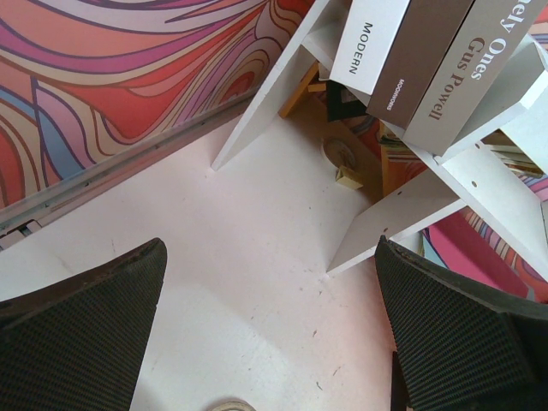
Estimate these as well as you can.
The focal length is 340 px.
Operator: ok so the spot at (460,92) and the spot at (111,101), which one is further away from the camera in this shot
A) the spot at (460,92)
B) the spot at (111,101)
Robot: B
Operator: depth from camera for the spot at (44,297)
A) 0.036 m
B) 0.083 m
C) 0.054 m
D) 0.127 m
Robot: B
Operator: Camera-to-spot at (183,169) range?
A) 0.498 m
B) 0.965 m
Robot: A
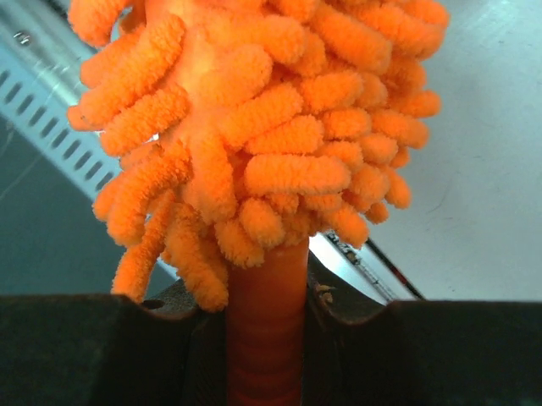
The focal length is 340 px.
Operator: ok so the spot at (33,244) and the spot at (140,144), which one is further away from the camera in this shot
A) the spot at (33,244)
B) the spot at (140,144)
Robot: A
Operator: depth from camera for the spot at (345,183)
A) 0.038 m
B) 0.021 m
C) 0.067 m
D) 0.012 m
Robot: C
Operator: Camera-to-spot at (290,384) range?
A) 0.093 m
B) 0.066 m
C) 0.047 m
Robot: A
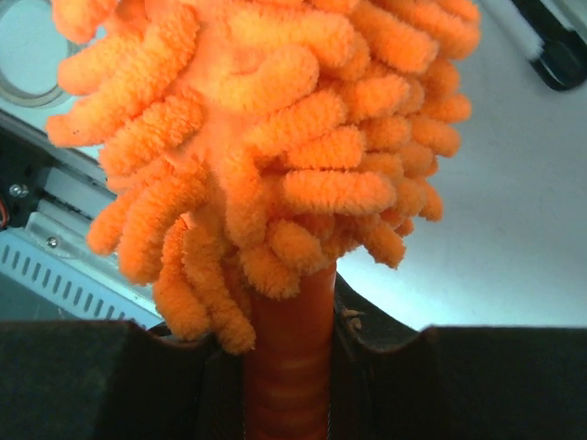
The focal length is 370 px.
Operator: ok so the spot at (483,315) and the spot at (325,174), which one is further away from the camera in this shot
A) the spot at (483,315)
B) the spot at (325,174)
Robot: A
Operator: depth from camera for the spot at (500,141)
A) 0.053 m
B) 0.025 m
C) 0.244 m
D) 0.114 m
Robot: C
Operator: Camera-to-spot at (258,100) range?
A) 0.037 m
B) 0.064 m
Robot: B
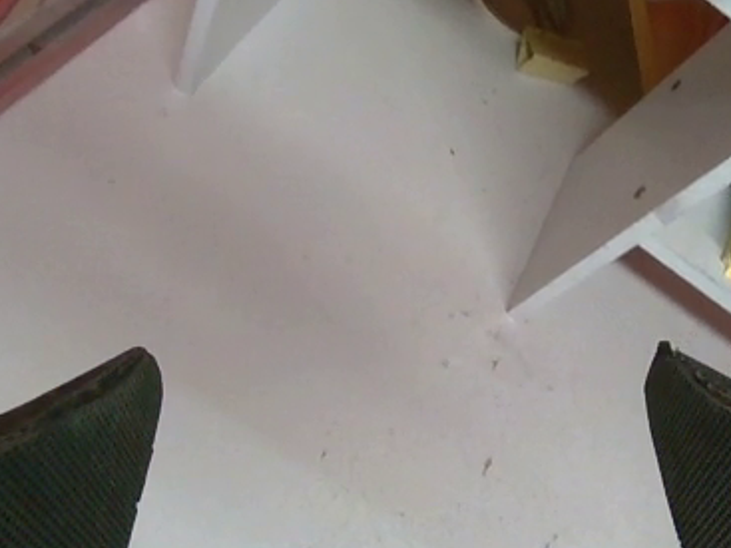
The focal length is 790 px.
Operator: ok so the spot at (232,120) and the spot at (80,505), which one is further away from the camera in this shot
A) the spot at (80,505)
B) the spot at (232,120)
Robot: B
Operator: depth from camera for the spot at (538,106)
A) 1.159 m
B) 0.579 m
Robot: B
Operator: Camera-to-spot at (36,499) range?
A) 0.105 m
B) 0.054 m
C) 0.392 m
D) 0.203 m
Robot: A
